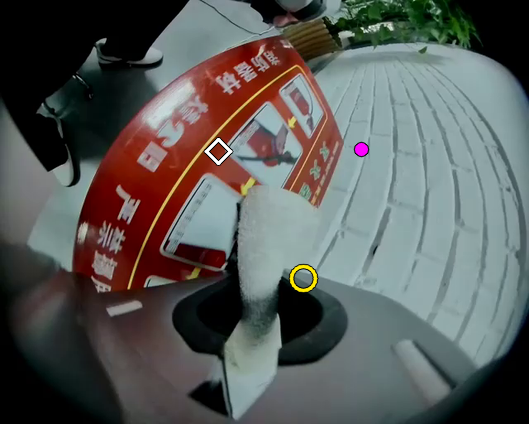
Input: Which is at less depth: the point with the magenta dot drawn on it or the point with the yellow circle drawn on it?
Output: I'd say the point with the yellow circle drawn on it.
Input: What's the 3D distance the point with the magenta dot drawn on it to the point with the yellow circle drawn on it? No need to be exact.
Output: The distance is about 329 millimetres.
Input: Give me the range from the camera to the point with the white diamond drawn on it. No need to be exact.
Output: Roughly 86 millimetres from the viewpoint.
